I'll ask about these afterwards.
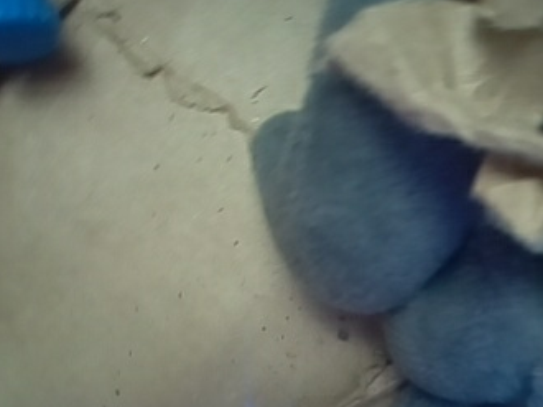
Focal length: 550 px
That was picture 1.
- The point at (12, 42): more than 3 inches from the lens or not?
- Yes
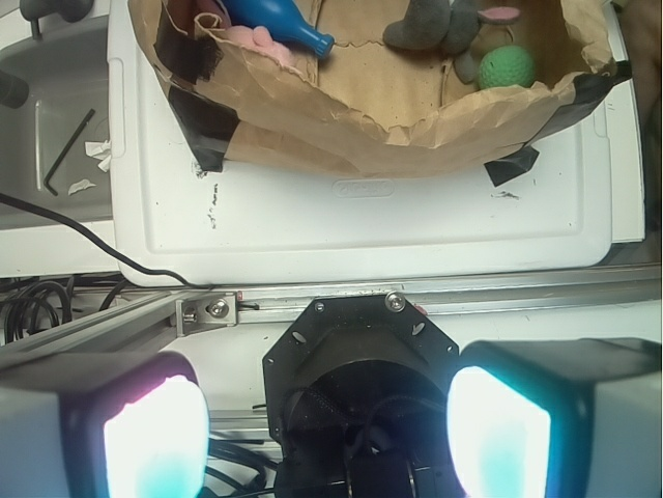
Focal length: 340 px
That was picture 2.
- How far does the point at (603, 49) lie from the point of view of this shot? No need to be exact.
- The range from the camera to the point at (603, 49) is 6 inches.
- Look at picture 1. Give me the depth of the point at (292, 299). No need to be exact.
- The distance from the camera to the point at (292, 299) is 5 inches.
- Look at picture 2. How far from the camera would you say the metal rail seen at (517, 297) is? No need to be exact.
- The z-distance from the camera to the metal rail seen at (517, 297) is 11 inches.
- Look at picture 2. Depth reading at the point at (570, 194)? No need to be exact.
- The camera sees the point at (570, 194) at a depth of 11 inches.
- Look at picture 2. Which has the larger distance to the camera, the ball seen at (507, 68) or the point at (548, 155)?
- Between the ball seen at (507, 68) and the point at (548, 155), the greater distance from the camera belongs to the point at (548, 155).
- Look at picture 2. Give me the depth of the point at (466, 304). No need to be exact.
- The distance from the camera to the point at (466, 304) comes out to 11 inches.
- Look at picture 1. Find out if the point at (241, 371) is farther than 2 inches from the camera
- Yes
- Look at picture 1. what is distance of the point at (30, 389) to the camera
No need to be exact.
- The camera sees the point at (30, 389) at a depth of 5 inches.
